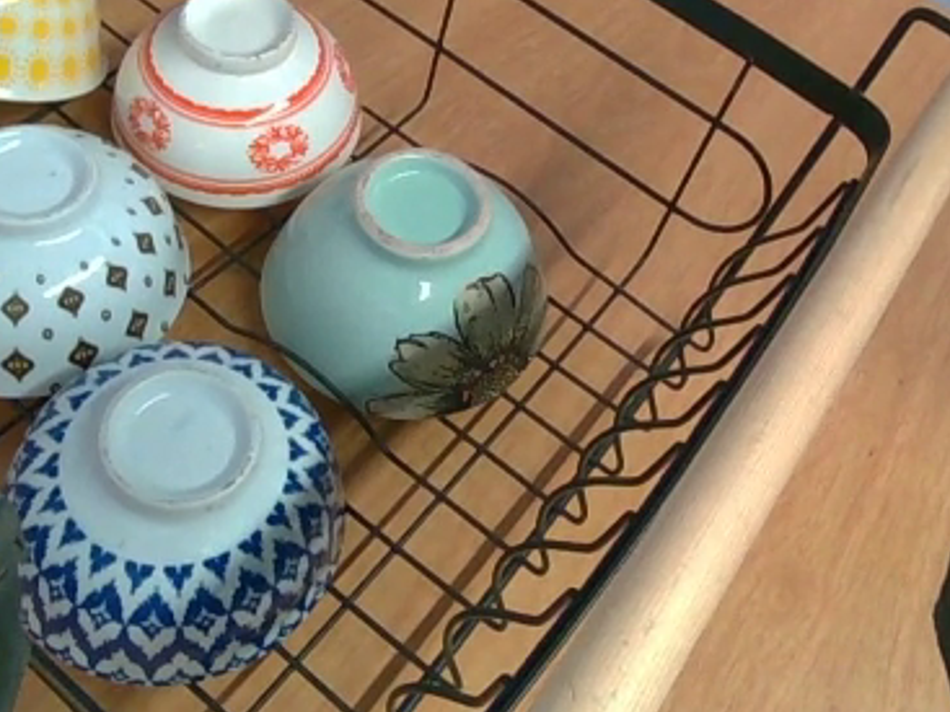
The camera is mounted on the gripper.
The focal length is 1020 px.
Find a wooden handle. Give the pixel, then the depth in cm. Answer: (798, 423), 22.0 centimeters
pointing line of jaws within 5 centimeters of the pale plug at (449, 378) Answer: There isn't a pale plug in this view.
